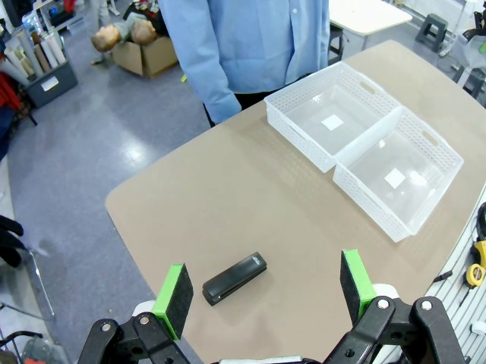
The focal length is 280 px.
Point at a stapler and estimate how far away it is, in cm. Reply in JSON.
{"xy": [236, 278], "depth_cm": 43.4}
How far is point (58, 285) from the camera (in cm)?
128.2
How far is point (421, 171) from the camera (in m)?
0.584
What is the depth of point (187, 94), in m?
2.056
